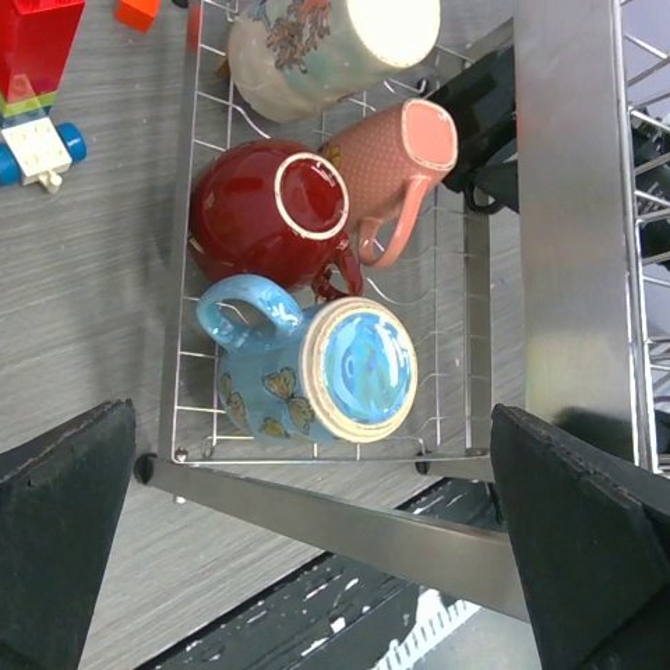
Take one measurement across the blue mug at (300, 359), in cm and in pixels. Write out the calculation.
Real span ≈ 12.7 cm
Endpoints: (221, 358), (417, 361)
Span in pixels = sqrt((417 - 221)^2 + (361 - 358)^2) = 196 px
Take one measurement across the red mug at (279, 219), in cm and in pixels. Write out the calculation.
Real span ≈ 10.4 cm
Endpoints: (190, 219), (346, 219)
Span in pixels = 346 - 190 = 156 px
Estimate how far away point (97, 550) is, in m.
0.124
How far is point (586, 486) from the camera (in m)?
0.095
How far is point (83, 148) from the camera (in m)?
0.415
